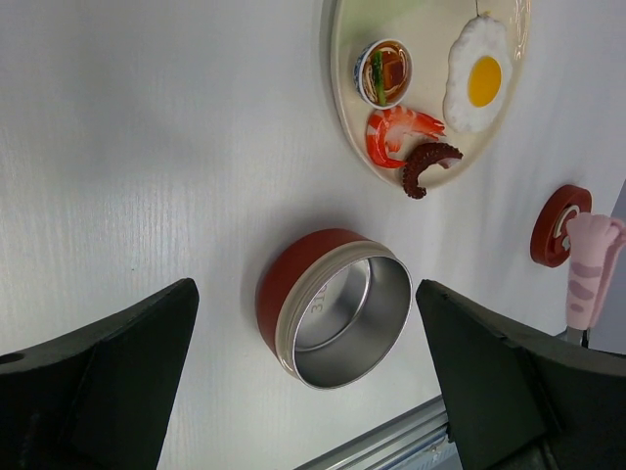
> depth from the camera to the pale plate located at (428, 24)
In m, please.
Around 0.273 m.
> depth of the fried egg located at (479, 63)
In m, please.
Around 0.307 m.
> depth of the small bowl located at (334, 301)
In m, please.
Around 0.320 m.
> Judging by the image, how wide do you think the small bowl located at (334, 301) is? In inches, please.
Approximately 4.2 in.
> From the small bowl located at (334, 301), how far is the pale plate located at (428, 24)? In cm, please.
Just about 22.2 cm.
